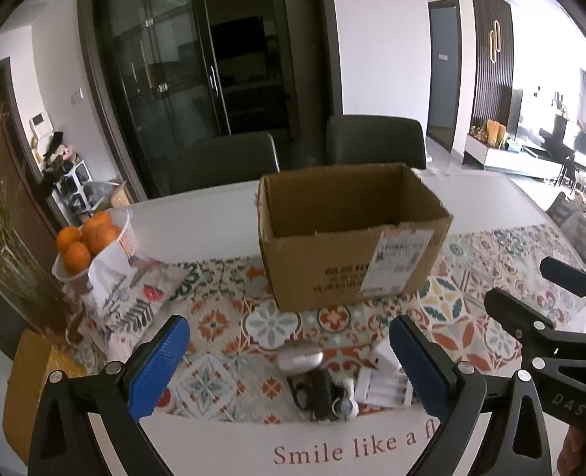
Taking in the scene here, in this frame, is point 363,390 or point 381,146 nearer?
point 363,390

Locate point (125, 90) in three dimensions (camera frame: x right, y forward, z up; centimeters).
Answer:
(-111.7, 110.8, 101.6)

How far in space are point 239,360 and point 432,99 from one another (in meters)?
4.13

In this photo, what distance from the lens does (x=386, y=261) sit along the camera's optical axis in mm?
289

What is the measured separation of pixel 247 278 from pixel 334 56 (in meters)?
1.30

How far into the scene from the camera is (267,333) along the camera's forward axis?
333 mm

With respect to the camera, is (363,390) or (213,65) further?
(213,65)

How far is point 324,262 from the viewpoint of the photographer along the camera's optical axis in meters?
0.28

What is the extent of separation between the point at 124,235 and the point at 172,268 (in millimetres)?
180

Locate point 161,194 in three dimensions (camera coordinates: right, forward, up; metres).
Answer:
(-1.046, 1.712, 0.354)

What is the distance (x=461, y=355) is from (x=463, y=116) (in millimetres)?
2960

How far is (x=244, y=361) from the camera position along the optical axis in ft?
0.99

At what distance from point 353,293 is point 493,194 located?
23.97 inches

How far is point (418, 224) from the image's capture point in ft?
0.83

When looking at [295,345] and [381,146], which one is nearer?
[295,345]

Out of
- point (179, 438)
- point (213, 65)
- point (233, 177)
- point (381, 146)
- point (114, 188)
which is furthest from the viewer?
point (114, 188)

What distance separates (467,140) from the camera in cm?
204.7

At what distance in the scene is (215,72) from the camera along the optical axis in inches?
45.63

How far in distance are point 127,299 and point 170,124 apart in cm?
146.6

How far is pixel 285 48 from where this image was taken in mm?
1196

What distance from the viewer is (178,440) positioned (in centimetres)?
20.9

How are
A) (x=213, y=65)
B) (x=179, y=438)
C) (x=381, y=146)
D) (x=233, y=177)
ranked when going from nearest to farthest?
(x=179, y=438) → (x=233, y=177) → (x=381, y=146) → (x=213, y=65)

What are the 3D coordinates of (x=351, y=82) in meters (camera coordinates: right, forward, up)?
(0.340, 1.172, 0.907)
